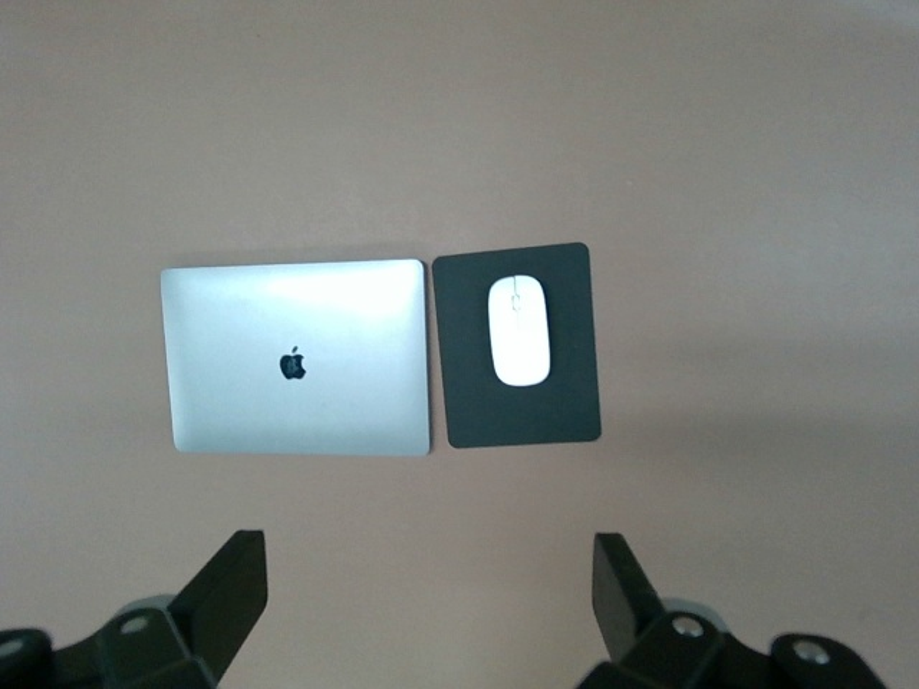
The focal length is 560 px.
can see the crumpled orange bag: No
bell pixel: Not found
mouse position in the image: (517, 330)
